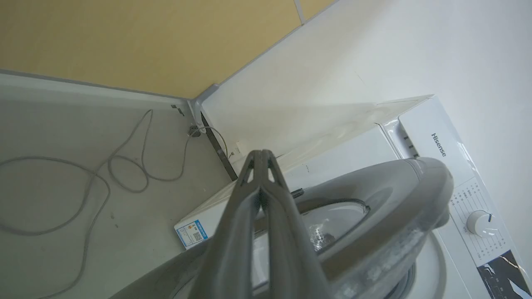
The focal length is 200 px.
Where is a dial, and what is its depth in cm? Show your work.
Position in the image: (483, 227)
Endpoints: (478, 235), (488, 212)
Size in pixels = sqrt((488 - 478)^2 + (235 - 212)^2) = 25 px
Actual size ≈ 5.4 cm
Depth = focal length * actual size / size in pixels = 200 * 5.4 / 25 = 43.2 cm
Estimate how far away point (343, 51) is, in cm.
93.2
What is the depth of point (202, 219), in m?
0.67
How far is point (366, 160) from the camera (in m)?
0.48
